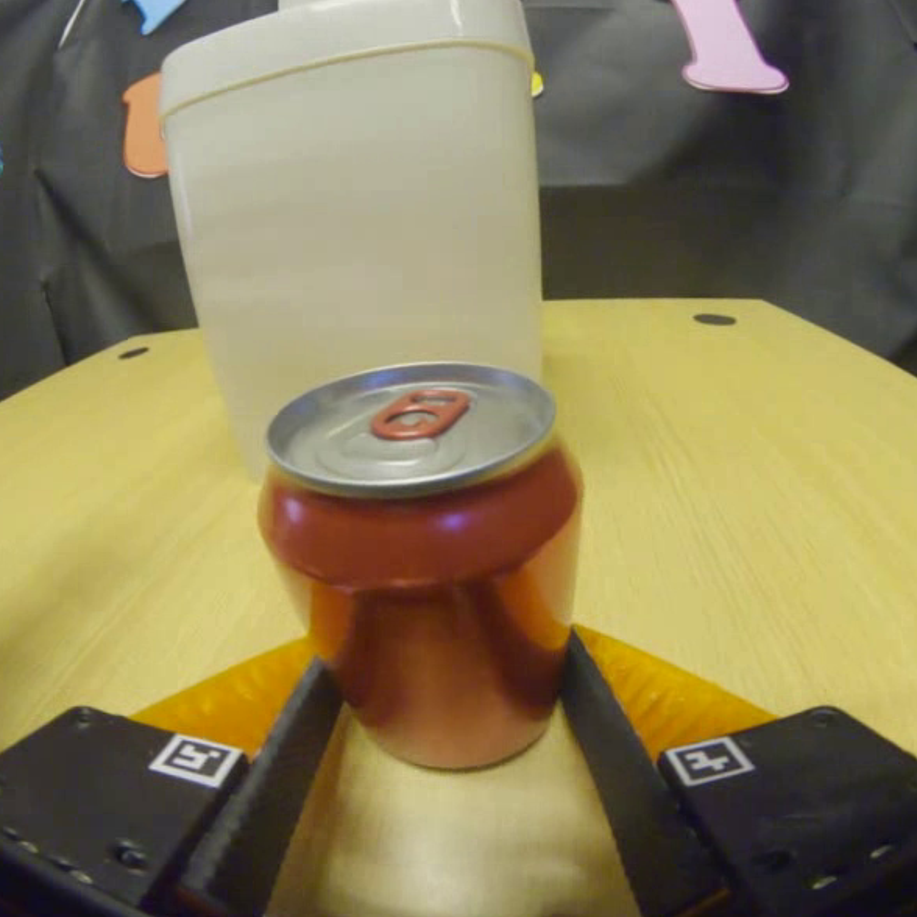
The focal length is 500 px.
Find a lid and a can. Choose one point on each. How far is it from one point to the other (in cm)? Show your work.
Lid: pixel (421, 428), depth ≈ 8.9 cm
Can: pixel (421, 498), depth ≈ 7.7 cm
Offset across the image ≈ 1.2 cm
Depth offset = 8.9 - 7.7 = 1.2 cm
Distance = √(offset across the image² + depth offset²) = √(1.2² + 1.2²) = 1.7 cm
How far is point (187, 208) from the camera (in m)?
0.199
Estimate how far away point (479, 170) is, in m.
0.195
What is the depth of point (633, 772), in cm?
6.6
